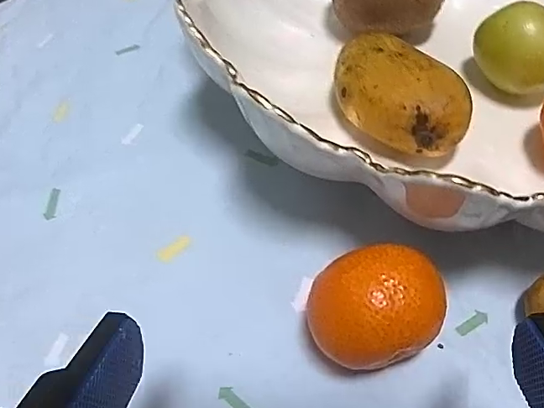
Please check if the orange seen at column 377, row 302's width goes beyond 2 centimetres.
yes
Camera distance of the orange seen at column 377, row 302 in centimetres? Round it. Don't use digits.
fifteen centimetres
Which sits in front relative to the camera, the blue cloth or the scalloped white bowl?
the blue cloth
